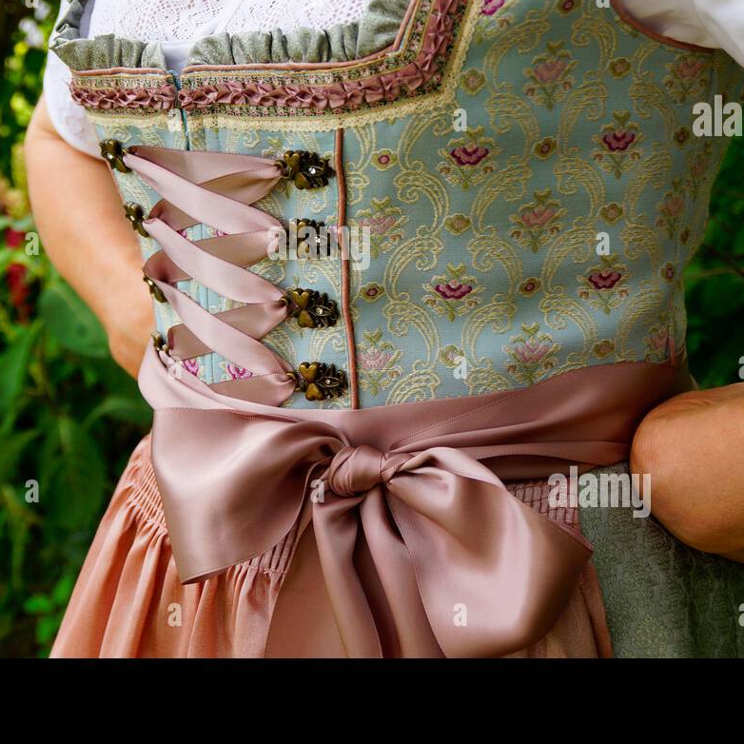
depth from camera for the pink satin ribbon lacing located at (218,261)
The camera is 0.845 m from the pink satin ribbon lacing located at (218,261).
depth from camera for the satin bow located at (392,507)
The camera is 0.819 m from the satin bow located at (392,507).
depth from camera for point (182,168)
The camera is 0.850 m from point (182,168).
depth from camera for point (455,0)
The camera is 0.747 m from point (455,0).
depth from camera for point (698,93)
The camera is 0.778 m from point (698,93).
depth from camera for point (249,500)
The camera is 0.819 m from point (249,500).
